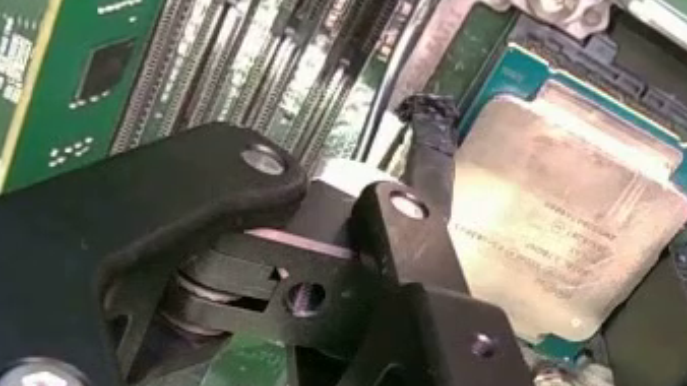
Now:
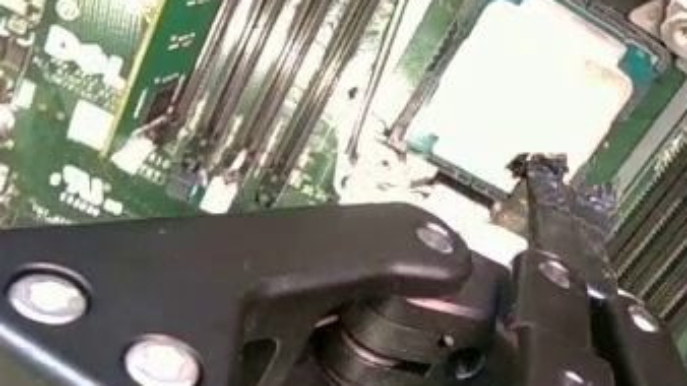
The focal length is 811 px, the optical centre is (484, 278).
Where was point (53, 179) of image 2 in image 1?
out of view
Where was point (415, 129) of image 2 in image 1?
hidden
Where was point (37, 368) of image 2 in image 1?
moved
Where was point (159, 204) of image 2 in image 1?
hidden
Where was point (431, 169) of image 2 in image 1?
hidden
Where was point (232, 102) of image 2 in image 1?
hidden
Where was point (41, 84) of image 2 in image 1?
out of view
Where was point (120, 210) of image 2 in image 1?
hidden
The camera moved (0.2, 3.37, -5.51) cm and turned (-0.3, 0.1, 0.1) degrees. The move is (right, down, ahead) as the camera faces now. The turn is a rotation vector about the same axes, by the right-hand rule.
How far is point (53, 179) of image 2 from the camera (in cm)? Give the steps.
Match in image 1: out of view, so can't triangulate
Depth: about 22.5 cm
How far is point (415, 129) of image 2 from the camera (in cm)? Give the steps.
Match in image 1: hidden, so can't triangulate
Depth: about 21.1 cm
